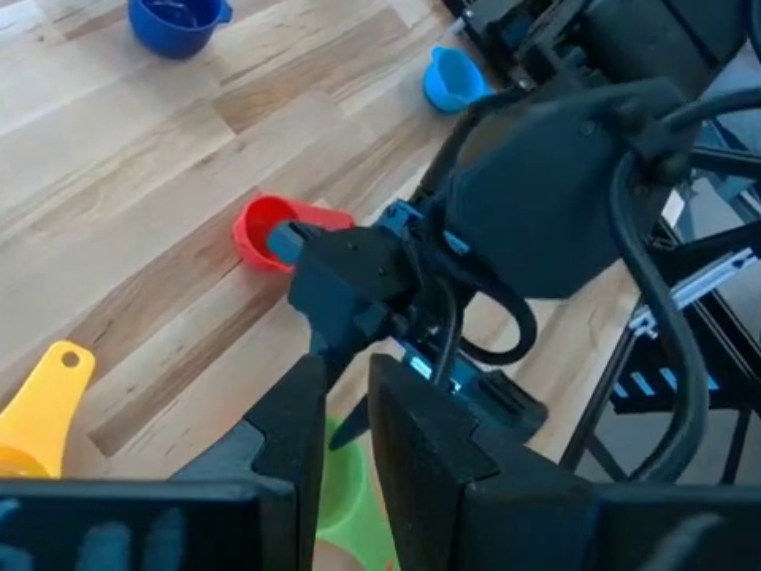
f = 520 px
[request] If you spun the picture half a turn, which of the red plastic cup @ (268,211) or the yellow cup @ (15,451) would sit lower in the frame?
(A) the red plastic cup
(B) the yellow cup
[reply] (A) the red plastic cup
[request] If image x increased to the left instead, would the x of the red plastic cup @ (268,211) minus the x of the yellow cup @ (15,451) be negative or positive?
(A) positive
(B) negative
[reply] (B) negative
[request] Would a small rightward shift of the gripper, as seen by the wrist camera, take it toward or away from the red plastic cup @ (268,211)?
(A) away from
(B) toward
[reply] (A) away from
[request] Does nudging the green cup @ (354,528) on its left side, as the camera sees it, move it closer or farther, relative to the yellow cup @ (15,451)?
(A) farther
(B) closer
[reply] (A) farther
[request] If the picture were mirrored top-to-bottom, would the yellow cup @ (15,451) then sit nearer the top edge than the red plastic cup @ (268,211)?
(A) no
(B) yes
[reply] (B) yes
